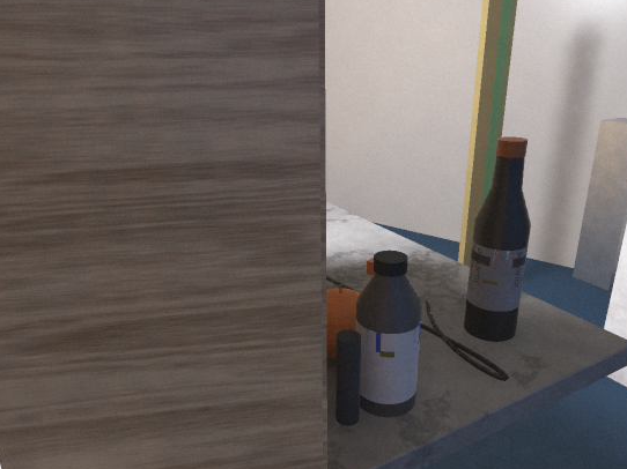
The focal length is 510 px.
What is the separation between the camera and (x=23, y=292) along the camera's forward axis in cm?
30.6

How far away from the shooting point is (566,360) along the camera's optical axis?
56.0cm

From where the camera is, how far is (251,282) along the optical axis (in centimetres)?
32.9

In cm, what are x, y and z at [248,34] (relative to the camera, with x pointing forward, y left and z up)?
(27.9, 3.5, 10.9)

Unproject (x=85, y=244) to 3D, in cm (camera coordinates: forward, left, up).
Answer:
(30.3, 13.6, -0.6)

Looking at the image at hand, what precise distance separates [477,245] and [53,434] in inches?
17.66

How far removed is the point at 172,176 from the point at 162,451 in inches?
7.89

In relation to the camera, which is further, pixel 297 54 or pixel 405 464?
pixel 405 464

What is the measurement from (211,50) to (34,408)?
25.6cm

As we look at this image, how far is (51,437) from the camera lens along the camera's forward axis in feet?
1.124

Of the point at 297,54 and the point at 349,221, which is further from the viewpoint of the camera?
the point at 349,221

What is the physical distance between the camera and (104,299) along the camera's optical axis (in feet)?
1.038

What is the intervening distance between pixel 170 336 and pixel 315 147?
0.505 ft

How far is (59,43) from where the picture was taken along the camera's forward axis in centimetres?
26.6

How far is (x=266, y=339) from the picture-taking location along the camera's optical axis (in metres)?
0.345

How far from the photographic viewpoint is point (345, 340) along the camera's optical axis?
1.447 ft
